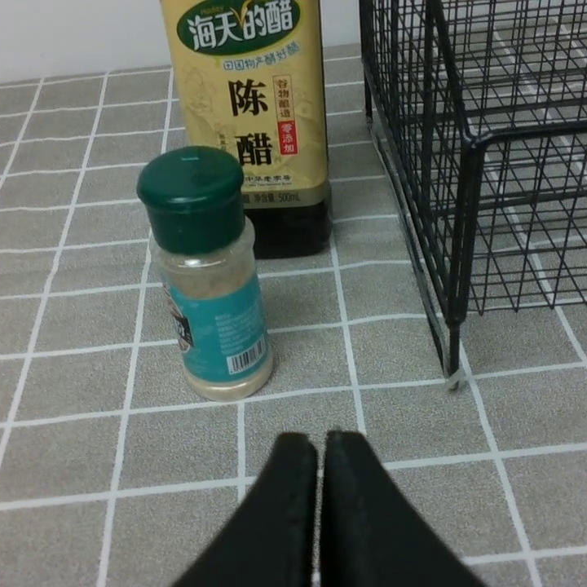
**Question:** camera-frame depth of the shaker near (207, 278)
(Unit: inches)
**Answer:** 10.1 inches

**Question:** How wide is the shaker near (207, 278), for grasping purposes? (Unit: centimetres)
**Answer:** 3.3 centimetres

